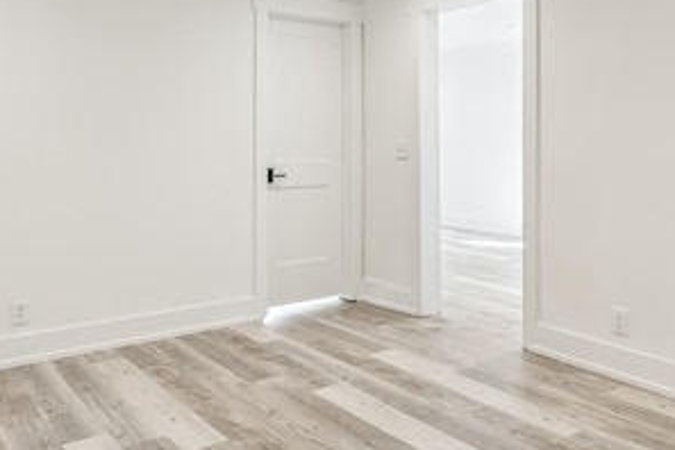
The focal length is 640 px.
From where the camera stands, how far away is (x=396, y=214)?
15.9 feet

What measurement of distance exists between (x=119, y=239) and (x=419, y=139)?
2149 millimetres

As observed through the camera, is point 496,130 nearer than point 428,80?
No

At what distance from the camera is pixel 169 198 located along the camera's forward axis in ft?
13.8

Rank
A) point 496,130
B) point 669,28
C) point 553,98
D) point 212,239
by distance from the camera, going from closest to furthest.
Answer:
1. point 669,28
2. point 553,98
3. point 212,239
4. point 496,130

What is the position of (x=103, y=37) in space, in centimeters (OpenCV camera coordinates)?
(-143, -115, 382)

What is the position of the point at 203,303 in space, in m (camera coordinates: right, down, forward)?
(-0.91, 0.51, 4.40)

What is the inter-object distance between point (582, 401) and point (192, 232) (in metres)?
2.55

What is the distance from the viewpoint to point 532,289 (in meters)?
3.90

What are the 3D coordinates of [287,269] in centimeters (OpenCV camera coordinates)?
(-38, 32, 493)

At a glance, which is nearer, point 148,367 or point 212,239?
point 148,367

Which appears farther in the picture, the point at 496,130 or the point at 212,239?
the point at 496,130

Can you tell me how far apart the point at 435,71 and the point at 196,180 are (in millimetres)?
1874

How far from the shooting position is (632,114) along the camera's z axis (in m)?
3.32

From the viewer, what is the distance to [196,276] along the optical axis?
14.3 feet

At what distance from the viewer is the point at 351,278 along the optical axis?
5.21m

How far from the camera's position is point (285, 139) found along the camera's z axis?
15.8ft

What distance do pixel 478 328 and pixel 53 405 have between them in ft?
8.68

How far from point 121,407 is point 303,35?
116 inches

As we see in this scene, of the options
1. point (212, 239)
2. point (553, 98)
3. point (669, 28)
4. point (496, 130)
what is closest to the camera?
point (669, 28)

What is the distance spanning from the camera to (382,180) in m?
4.93

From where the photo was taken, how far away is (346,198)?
513 centimetres

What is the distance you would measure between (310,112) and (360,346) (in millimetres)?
1858
